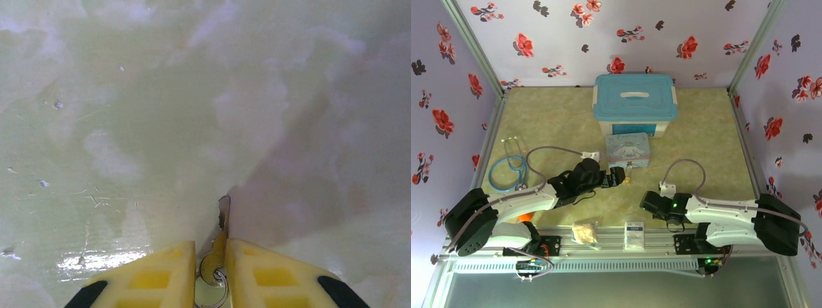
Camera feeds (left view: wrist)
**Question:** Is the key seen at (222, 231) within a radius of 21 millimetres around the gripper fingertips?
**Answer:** Yes.

